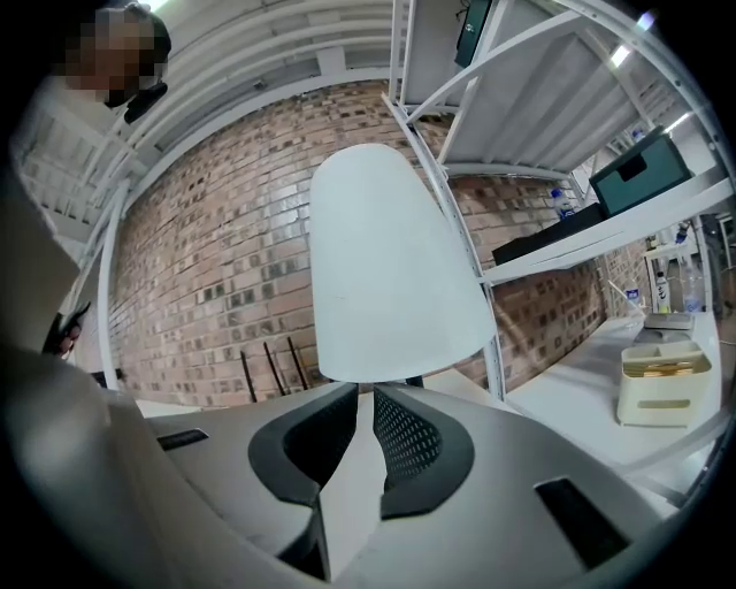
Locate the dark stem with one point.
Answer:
(413, 381)

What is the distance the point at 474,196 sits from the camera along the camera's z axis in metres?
0.599

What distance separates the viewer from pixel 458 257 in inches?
4.64

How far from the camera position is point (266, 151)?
2.144ft

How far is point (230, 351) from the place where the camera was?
0.558 metres

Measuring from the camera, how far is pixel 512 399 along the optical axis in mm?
424

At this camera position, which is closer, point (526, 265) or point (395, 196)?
point (395, 196)

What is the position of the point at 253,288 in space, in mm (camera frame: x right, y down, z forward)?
(-429, -23, 582)

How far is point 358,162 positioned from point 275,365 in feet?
2.111

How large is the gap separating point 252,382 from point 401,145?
116.1 cm

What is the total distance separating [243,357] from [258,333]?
0.125 m

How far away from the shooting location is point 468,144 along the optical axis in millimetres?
447

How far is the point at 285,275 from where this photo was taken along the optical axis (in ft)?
1.911

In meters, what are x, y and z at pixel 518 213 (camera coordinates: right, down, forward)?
(0.666, -0.361, 0.591)

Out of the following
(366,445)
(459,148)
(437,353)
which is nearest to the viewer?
(437,353)

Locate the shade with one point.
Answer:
[391, 266]

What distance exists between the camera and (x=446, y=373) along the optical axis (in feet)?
1.676

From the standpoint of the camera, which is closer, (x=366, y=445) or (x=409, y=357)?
(x=409, y=357)

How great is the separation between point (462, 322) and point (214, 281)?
0.863 m
